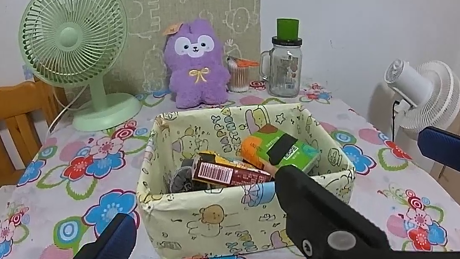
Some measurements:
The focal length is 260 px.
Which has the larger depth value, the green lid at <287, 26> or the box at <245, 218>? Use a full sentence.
Of the two, the green lid at <287, 26> and the box at <245, 218>, the farther is the green lid.
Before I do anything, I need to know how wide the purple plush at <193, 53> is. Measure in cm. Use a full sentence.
The real width of the purple plush at <193, 53> is roughly 12.3 cm.
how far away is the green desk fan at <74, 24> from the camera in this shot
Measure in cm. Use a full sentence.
The estimated depth of the green desk fan at <74, 24> from the camera is 34.1 cm.
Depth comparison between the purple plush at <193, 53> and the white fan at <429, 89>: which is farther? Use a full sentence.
In terms of distance to the camera, between the purple plush at <193, 53> and the white fan at <429, 89> the larger belongs to the white fan.
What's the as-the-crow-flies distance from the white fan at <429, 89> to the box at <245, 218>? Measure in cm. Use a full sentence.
The vector from the white fan at <429, 89> to the box at <245, 218> has a length of 77.3 cm.
